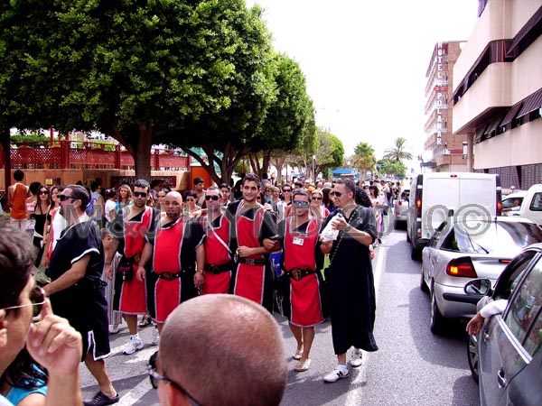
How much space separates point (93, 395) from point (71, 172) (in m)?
16.5

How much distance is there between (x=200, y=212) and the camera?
6.55m

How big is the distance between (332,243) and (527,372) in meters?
2.83

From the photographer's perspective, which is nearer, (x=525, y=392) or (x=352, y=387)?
(x=525, y=392)

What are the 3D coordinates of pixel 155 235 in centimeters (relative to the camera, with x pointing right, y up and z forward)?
(-125, -35, 571)

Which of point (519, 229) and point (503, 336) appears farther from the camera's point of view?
point (519, 229)

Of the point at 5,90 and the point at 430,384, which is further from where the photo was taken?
the point at 5,90

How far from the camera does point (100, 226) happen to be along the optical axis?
26.4 ft

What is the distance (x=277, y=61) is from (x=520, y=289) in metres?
23.4

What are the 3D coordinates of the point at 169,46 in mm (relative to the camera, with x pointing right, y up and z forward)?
(-2847, 4390, 14719)

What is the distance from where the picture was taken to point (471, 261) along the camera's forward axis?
19.7ft

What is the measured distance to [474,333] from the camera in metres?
3.89

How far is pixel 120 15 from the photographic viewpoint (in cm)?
1405

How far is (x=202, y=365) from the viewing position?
4.49 feet

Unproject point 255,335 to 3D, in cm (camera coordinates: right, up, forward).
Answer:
(-4, -36, 144)

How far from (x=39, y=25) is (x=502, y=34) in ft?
71.2

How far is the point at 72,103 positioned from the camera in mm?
14219

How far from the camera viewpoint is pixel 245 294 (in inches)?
212

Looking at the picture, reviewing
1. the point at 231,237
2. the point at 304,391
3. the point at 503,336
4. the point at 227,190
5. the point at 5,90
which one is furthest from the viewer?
the point at 5,90

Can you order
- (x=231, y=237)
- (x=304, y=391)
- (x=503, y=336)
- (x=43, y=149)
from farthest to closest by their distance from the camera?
(x=43, y=149) > (x=231, y=237) > (x=304, y=391) > (x=503, y=336)

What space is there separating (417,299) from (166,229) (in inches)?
187

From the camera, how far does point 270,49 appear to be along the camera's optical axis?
19.3 meters

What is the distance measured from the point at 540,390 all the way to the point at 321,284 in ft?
10.9
